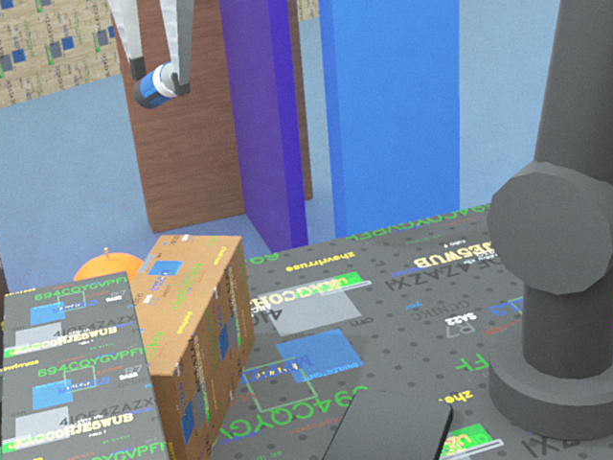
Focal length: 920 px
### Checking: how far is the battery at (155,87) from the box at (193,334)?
245 millimetres.

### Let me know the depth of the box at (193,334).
554 millimetres.

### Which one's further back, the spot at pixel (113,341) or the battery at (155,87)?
The battery at (155,87).

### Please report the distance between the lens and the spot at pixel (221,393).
614 millimetres.

